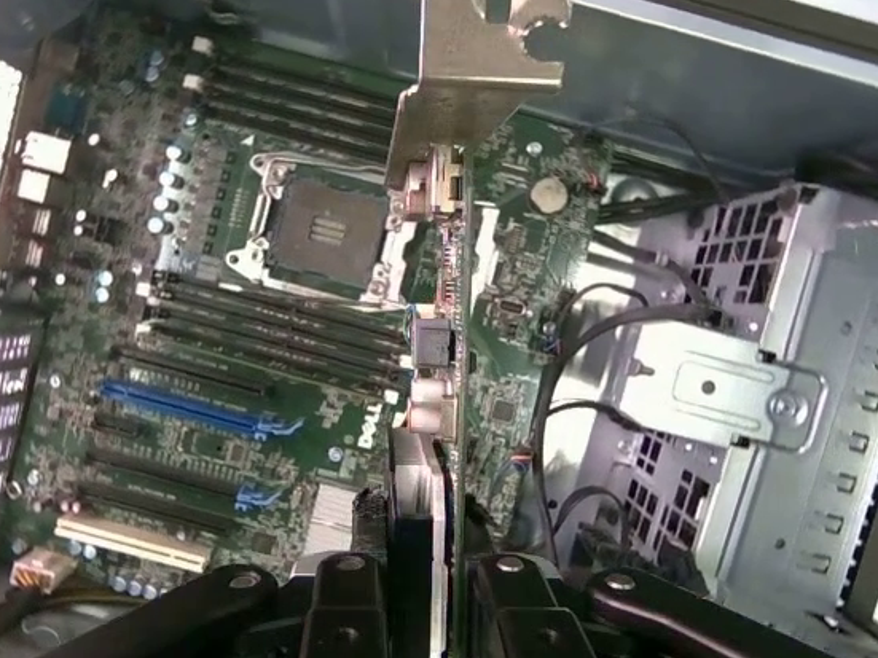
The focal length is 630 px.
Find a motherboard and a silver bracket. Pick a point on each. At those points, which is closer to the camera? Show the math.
Motherboard: pixel (225, 270), depth ≈ 35.3 cm
Silver bracket: pixel (700, 383), depth ≈ 27.4 cm
Compare the depths: 27.4 < 35.3
Closer: silver bracket
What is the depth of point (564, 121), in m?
0.344
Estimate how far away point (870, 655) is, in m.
0.262
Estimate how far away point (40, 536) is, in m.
0.363
